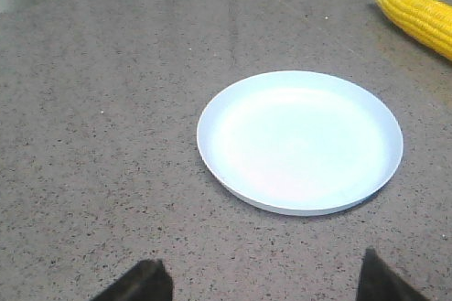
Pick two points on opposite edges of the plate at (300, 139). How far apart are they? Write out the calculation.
Physical size ≈ 17.9 cm
Opposite edges: (197, 143), (403, 143)
Apparent size = 403 - 197 = 206 px
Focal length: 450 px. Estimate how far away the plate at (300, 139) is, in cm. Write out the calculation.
Depth = focal length × physical size / apparent size = 450 × 17.9 / 206 = 39.1 cm
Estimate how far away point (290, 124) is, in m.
0.429
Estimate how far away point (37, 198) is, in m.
0.370
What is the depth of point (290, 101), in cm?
45.3
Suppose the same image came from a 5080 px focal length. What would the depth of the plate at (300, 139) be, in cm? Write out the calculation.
Depth = focal length × physical size / apparent size = 5080 × 17.9 / 206 = 441.4 cm
